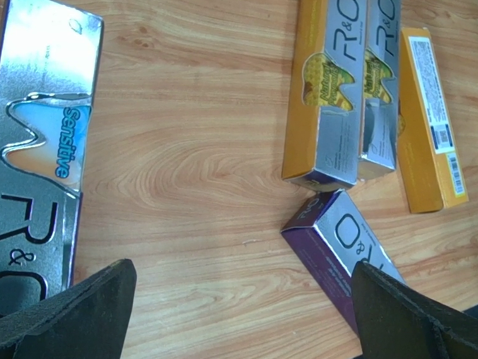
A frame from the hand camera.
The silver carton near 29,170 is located 13 centimeters from the end effector's fingertips.
